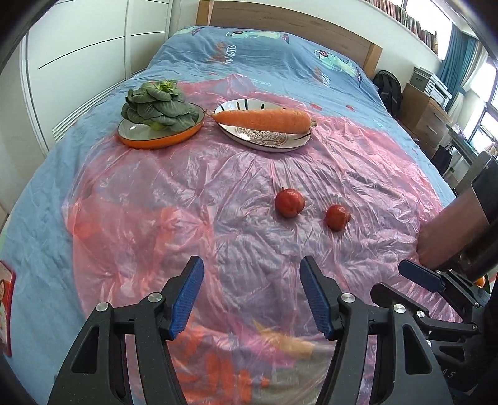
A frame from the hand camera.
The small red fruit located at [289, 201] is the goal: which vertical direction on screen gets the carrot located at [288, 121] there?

down

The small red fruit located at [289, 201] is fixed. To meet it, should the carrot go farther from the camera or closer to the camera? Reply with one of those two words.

closer

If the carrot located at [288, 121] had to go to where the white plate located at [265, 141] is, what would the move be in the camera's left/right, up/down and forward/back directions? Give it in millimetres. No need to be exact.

left 43; down 42; back 3

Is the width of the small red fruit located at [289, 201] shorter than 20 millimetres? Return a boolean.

False

